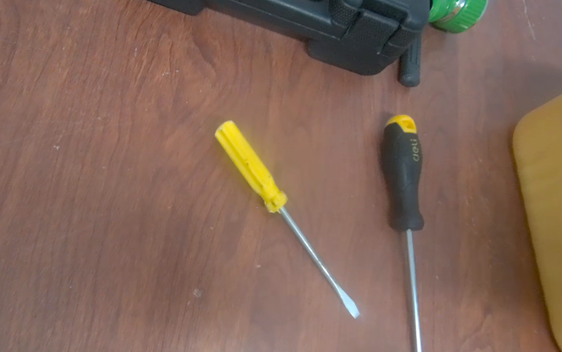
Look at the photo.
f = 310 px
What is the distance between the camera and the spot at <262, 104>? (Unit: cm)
25.2 cm
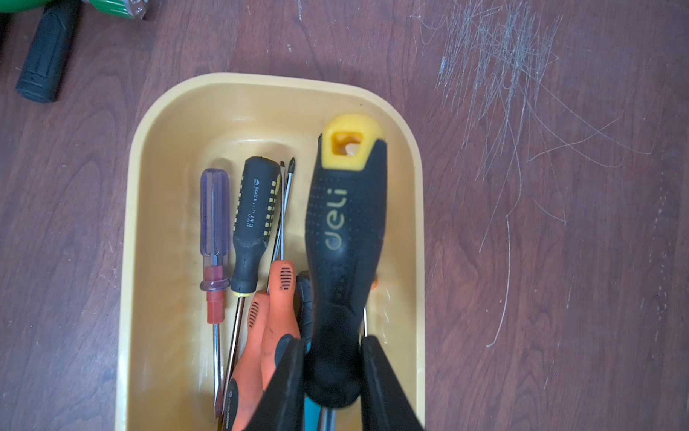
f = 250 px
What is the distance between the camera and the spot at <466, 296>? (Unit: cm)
23.9 cm
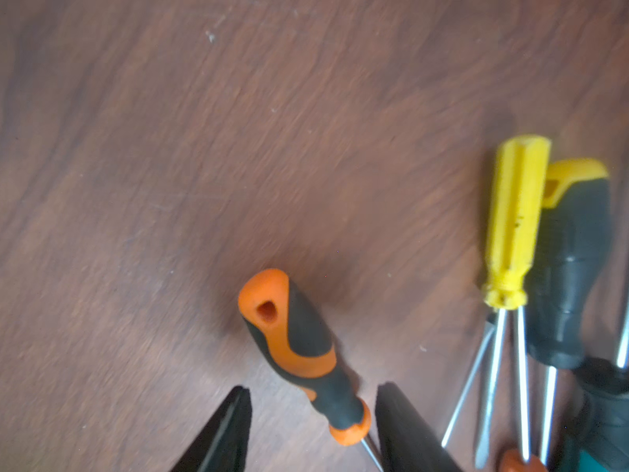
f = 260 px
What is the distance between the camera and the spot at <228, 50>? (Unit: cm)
10.2 cm
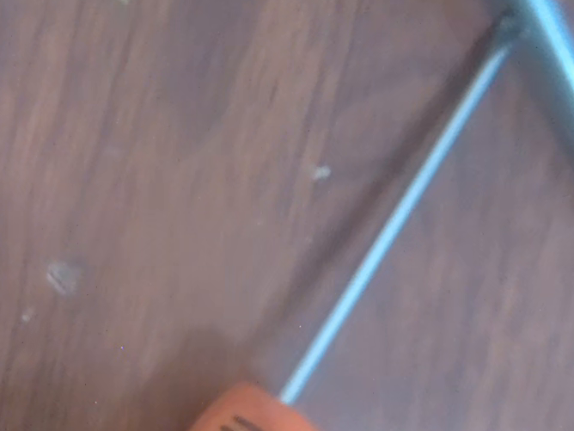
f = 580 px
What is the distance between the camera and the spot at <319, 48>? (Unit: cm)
10.7 cm
